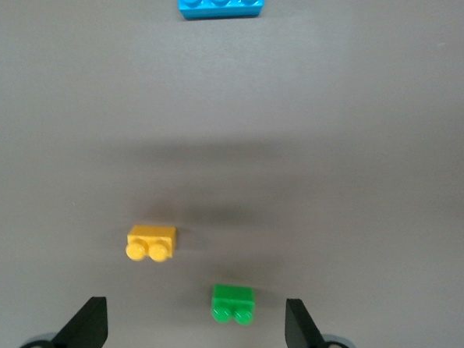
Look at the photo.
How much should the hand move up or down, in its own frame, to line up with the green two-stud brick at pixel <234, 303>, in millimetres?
133 millimetres down

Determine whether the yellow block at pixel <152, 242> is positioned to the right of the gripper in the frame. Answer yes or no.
no

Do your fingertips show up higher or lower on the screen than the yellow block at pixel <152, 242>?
lower

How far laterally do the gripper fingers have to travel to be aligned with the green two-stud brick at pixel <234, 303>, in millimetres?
36 millimetres to the right

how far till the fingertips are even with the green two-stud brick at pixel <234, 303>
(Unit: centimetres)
27.8 centimetres

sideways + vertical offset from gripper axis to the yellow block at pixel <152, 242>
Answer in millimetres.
81 millimetres to the left, 33 millimetres down

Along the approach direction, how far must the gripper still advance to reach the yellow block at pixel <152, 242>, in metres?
0.259 metres

